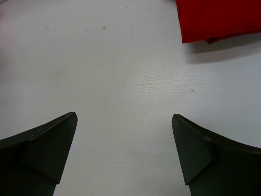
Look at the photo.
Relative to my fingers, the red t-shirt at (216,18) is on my right.
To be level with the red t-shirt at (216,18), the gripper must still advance 15 centimeters.
